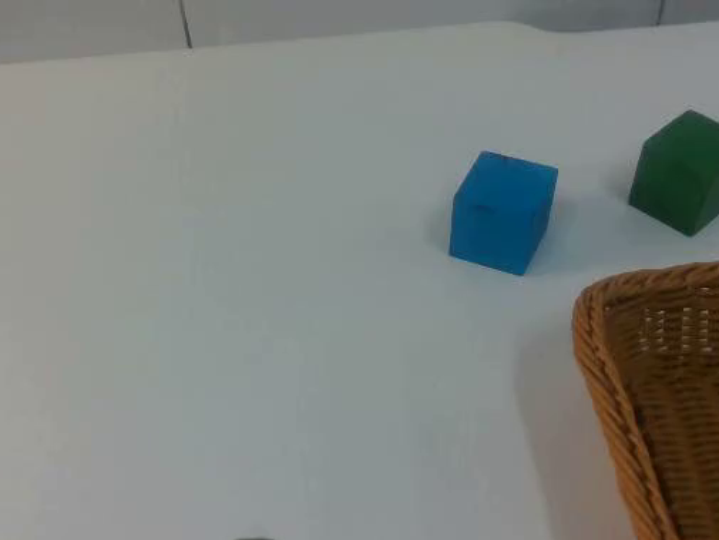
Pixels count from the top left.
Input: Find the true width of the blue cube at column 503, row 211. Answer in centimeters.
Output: 6.2 cm.
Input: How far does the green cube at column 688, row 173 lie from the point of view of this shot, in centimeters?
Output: 53.0 cm.
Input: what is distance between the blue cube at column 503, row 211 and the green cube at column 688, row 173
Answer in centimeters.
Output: 11.7 cm.
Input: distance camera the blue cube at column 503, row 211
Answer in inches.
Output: 20.4 in.
